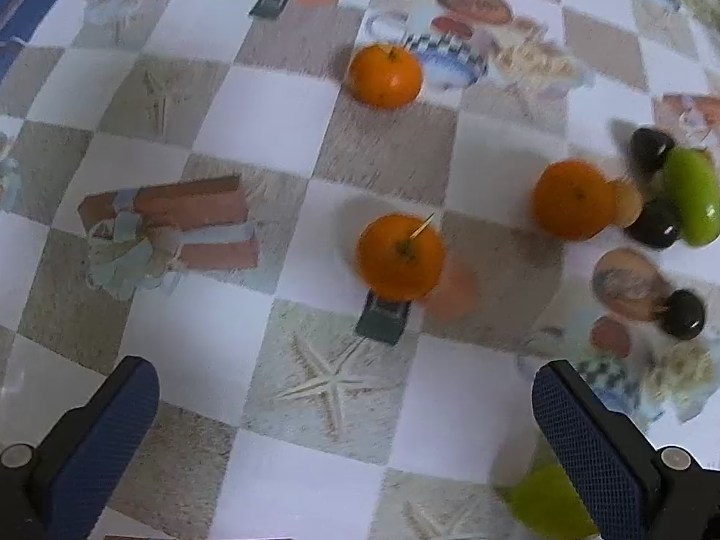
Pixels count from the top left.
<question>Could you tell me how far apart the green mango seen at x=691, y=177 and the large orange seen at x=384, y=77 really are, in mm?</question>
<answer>approx. 176 mm</answer>
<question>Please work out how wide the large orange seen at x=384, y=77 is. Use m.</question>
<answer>approx. 0.038 m</answer>
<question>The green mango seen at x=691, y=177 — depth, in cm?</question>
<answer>approx. 19.0 cm</answer>
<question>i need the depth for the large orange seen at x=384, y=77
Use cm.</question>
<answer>approx. 21.5 cm</answer>
